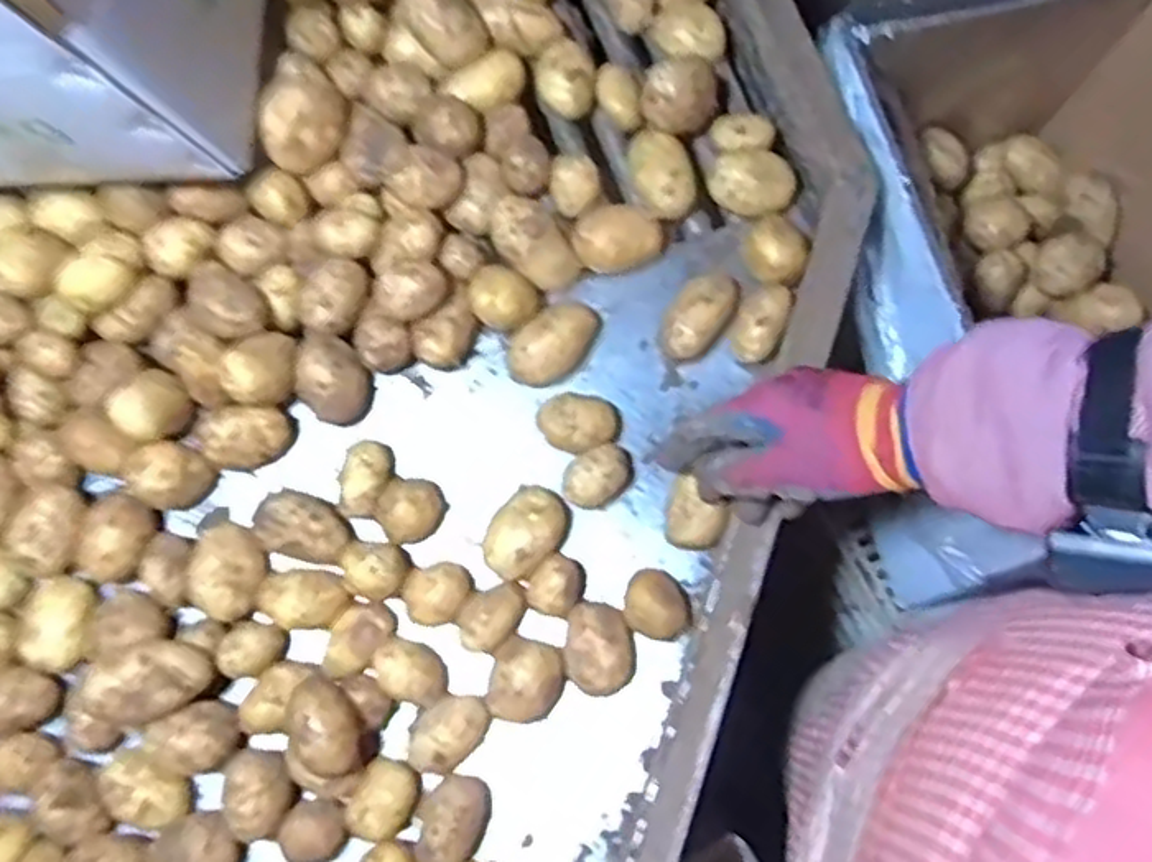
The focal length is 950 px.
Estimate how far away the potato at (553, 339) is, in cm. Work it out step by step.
Edges: (512, 378), (594, 310)
Real size ≈ 7.2 cm
Apparent size = √((594 - 512)² + (378 - 310)²) = 107 px
Depth = focal length · real size / apparent size = 950 · 7.2 / 107 = 63.9 cm
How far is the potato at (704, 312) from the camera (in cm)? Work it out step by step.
Edges: (727, 275), (668, 357)
Real size ≈ 6.9 cm
Apparent size = √((727 - 668)² + (357 - 275)²) = 101 px
Depth = focal length · real size / apparent size = 950 · 6.9 / 101 = 64.9 cm
